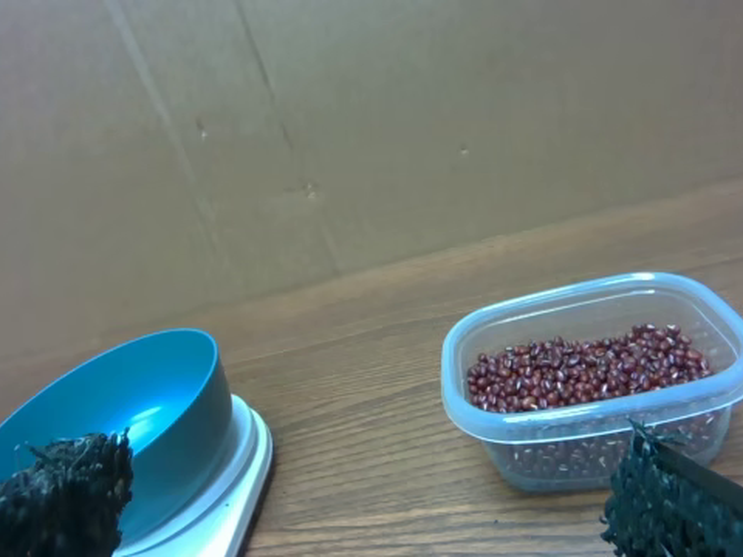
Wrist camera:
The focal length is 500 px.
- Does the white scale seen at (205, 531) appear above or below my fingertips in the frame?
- Below
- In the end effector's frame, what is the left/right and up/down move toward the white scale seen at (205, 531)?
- Left: 0.109 m / down: 0.203 m
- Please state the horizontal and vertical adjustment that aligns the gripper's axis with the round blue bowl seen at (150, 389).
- Left: 0.186 m / down: 0.180 m
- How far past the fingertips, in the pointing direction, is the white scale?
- 0.145 m
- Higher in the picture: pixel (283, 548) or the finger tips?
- The finger tips
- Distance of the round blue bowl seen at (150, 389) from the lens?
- 0.405 m
